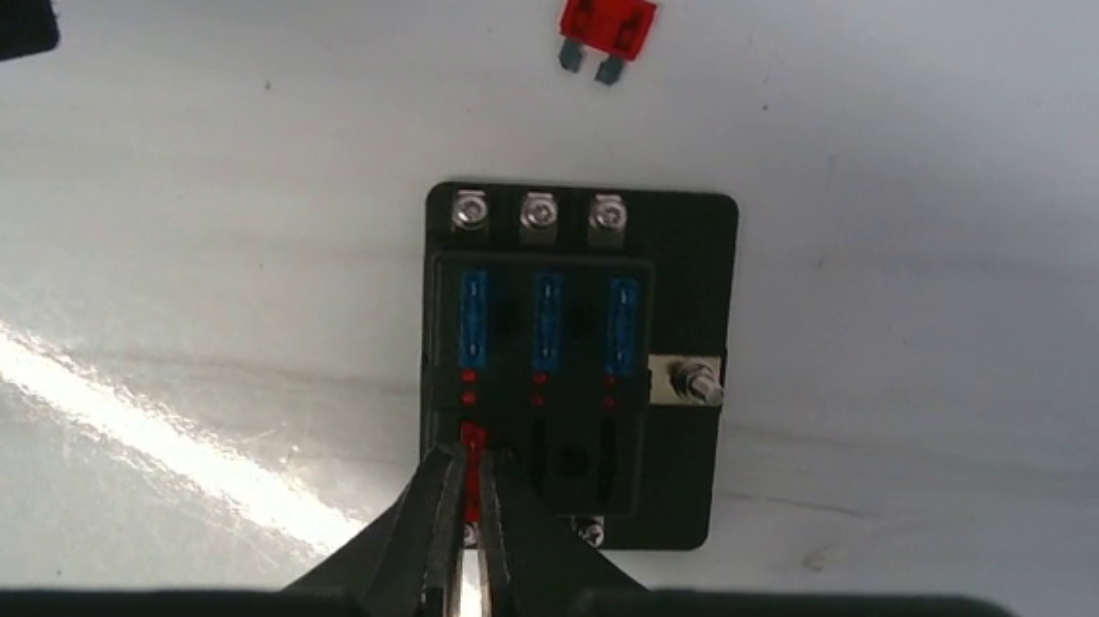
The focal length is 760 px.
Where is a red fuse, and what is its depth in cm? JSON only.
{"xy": [606, 20], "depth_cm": 16.4}
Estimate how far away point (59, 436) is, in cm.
17.8
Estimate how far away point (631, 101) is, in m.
0.170
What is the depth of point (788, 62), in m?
0.170
